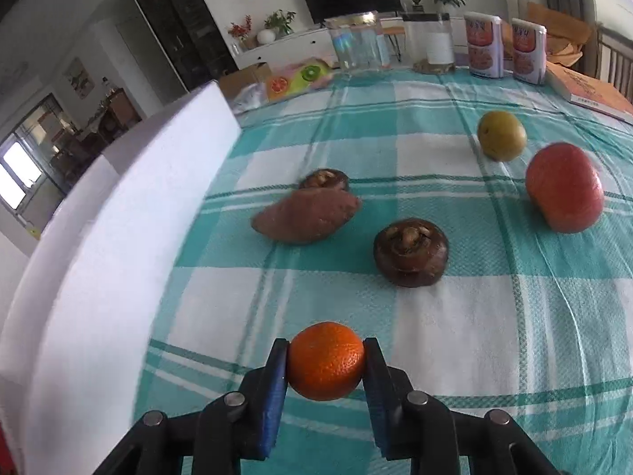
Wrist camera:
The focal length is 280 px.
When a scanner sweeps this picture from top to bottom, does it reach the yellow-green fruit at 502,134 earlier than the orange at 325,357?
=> yes
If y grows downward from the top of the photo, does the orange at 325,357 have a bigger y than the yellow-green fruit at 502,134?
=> yes
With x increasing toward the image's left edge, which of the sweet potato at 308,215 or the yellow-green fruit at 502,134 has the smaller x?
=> the yellow-green fruit
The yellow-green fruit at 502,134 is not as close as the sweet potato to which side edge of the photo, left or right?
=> left
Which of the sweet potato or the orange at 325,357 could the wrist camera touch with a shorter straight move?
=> the orange
